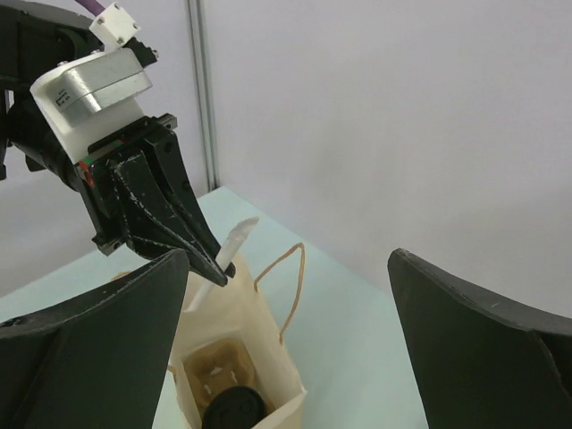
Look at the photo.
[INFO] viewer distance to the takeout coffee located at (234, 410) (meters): 0.456
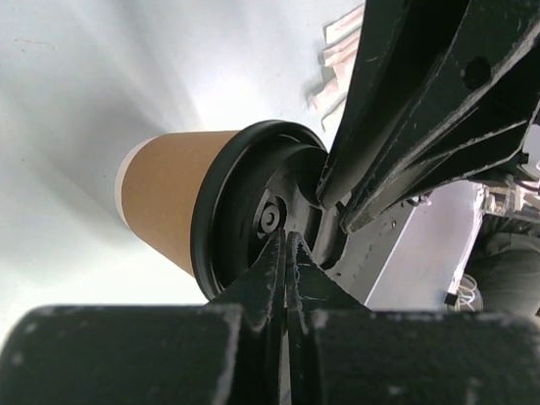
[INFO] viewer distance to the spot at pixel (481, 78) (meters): 0.106
